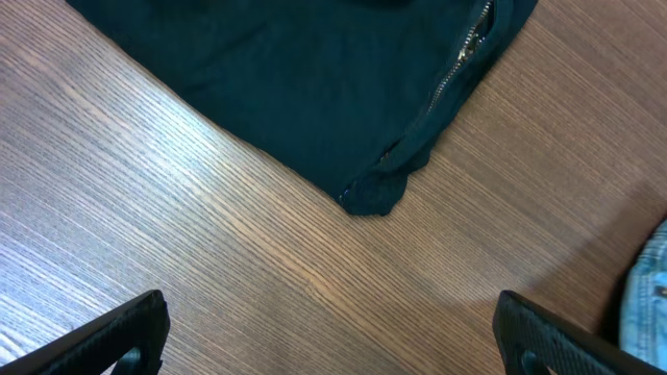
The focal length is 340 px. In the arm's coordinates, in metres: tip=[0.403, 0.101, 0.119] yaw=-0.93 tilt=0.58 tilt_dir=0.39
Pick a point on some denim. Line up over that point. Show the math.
Denim: pixel (644, 298)
Spot straight below the gripper: (299, 259)
Gap right in the picture ~ 0.250 m
Gap up in the picture ~ -0.028 m
Picture right, in the arm's axes = (cos(yaw), sin(yaw)) = (cos(-0.93), sin(-0.93)) = (0.598, -0.802)
Picture up, in the arm's axes = (-sin(yaw), cos(yaw)) = (0.802, 0.598)
Move = gap right * picture right + gap up * picture up = 0.250 * (0.598, -0.802) + (-0.028) * (0.802, 0.598) = (0.127, -0.217) m
Goal = tip + move = (0.403, 0.101) + (0.127, -0.217) = (0.530, -0.116) m
Distance to move = sqrt(0.127**2 + (-0.217)**2) = 0.251 m
Already lined up (within 0.02 m)? 0.251 >= 0.02, so no
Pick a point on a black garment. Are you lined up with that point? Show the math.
Black garment: pixel (316, 74)
Spot straight below the gripper: (299, 259)
Gap right in the picture ~ 0.005 m
Gap up in the picture ~ 0.110 m
Picture right, in the arm's axes = (cos(yaw), sin(yaw)) = (cos(-0.93), sin(-0.93)) = (0.598, -0.802)
Picture up, in the arm's axes = (-sin(yaw), cos(yaw)) = (0.802, 0.598)
Move = gap right * picture right + gap up * picture up = 0.005 * (0.598, -0.802) + 0.110 * (0.802, 0.598) = (0.091, 0.062) m
Goal = tip + move = (0.403, 0.101) + (0.091, 0.062) = (0.494, 0.163) m
Distance to move = sqrt(0.091**2 + 0.062**2) = 0.110 m
Lined up (within 0.02 m)? 0.110 >= 0.02, so no
